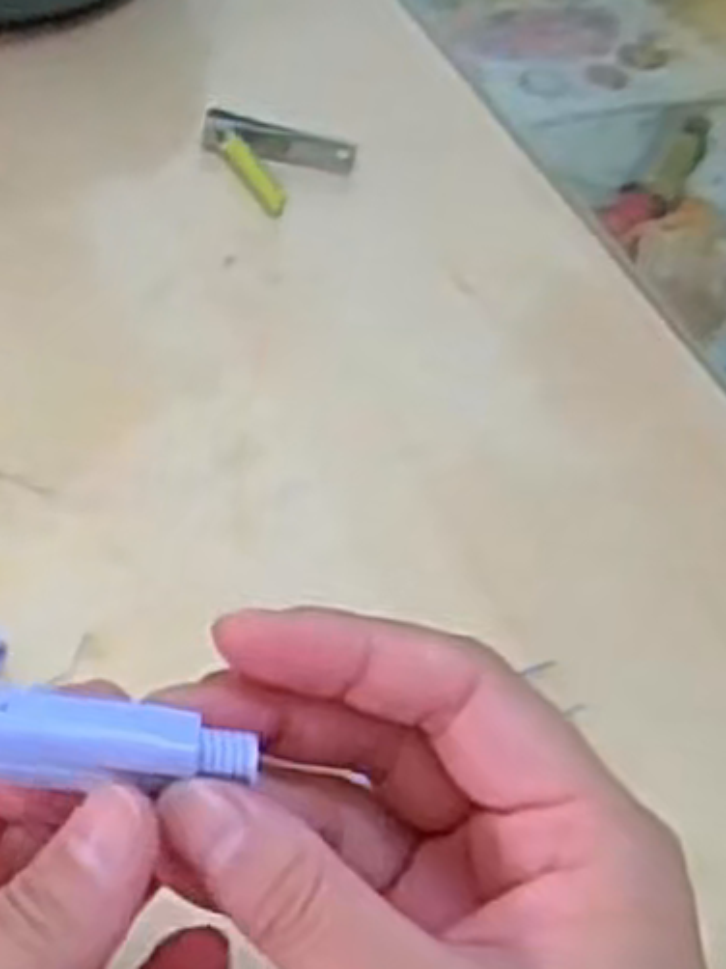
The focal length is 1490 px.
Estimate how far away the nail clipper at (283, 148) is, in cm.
51.1
